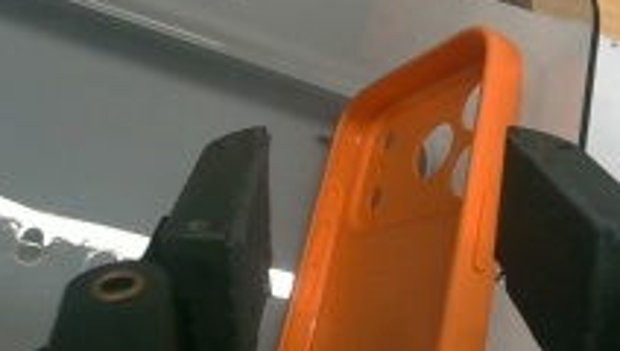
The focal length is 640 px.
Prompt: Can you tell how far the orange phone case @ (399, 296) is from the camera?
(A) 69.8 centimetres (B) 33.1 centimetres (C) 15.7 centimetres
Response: C

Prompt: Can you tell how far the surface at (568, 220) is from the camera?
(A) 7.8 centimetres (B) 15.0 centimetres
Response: A

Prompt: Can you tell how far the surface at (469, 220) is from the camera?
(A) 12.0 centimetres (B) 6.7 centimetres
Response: A

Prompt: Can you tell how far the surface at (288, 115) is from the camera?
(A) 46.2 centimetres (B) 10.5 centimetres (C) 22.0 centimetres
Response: C

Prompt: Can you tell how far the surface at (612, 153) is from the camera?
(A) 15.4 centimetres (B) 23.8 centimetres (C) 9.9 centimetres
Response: B

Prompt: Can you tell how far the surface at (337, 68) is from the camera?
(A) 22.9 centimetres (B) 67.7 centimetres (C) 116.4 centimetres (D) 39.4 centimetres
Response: A

